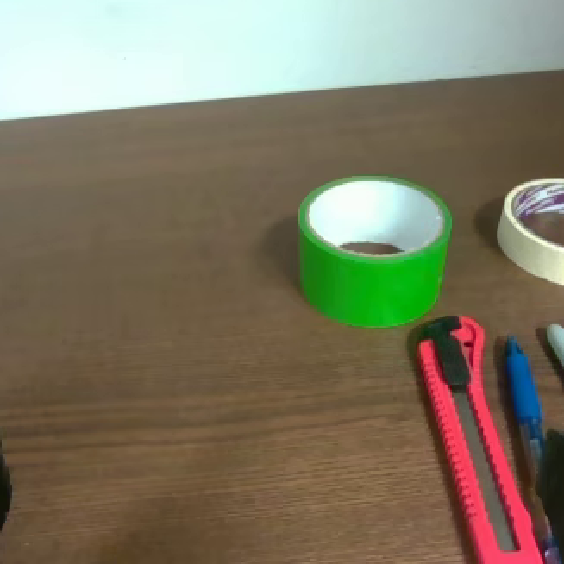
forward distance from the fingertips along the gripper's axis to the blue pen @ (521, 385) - 15 cm
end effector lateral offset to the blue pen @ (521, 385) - 12 cm to the right
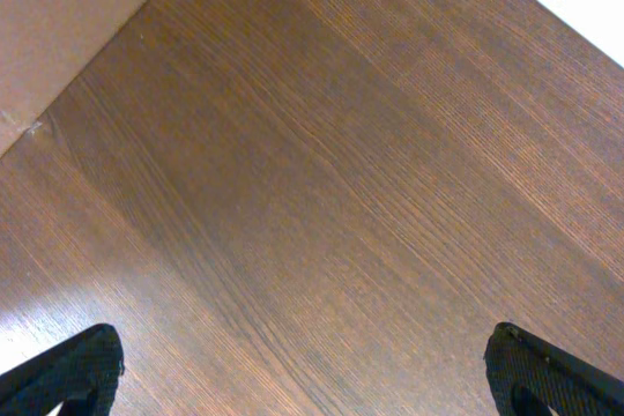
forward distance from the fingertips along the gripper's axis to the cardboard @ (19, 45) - 29 cm
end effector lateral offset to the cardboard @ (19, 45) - 26 cm to the left
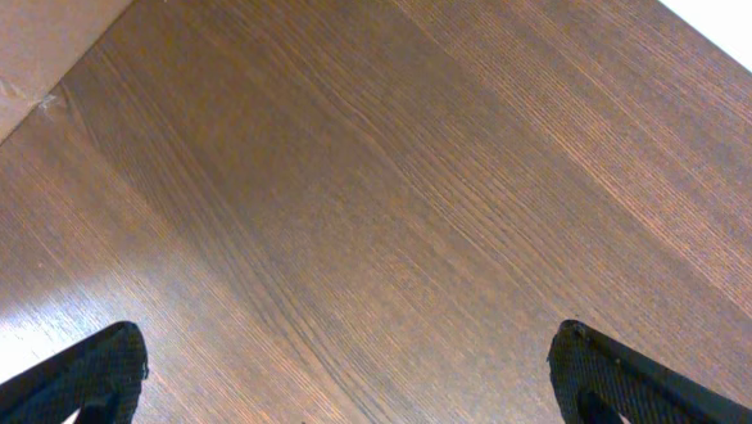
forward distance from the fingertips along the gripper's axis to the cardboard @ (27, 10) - 29 cm
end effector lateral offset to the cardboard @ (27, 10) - 26 cm to the left
